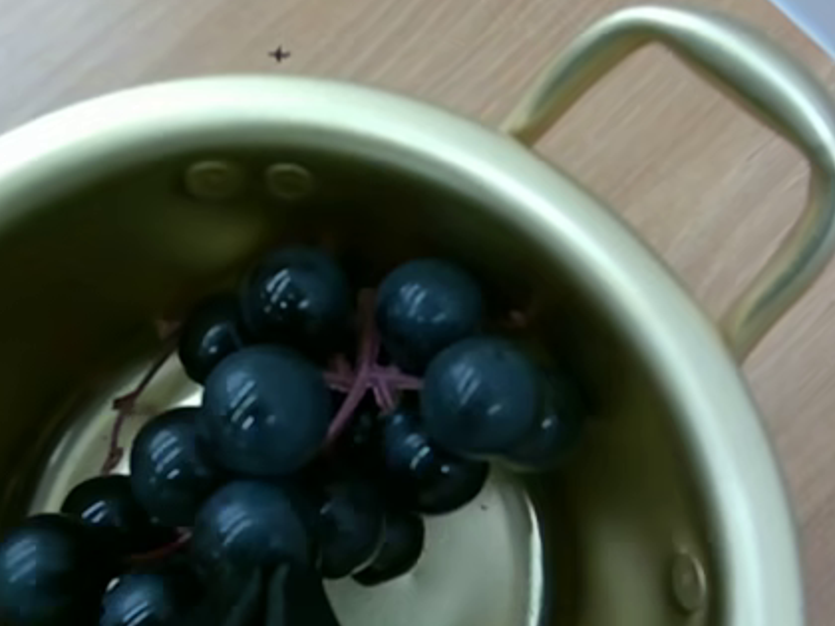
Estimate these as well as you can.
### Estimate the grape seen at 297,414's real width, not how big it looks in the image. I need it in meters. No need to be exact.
0.02 meters

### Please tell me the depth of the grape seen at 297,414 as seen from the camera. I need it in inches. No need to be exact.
5 inches

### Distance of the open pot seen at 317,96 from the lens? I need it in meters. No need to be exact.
0.12 meters

